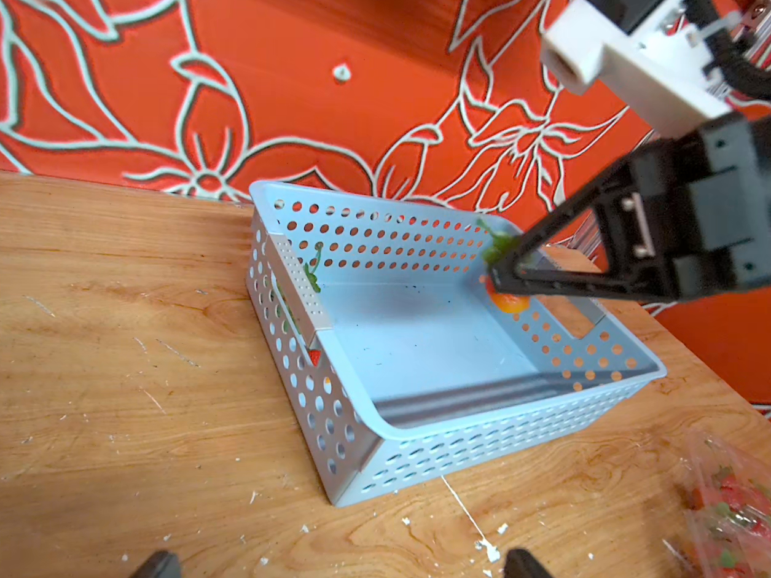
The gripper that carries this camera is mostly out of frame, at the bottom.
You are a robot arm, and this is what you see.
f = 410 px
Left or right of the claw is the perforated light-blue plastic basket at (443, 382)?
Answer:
Right
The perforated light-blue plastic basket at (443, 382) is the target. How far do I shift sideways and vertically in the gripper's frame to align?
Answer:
Right: 84 mm, then down: 100 mm
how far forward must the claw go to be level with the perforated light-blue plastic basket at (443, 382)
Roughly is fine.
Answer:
227 mm
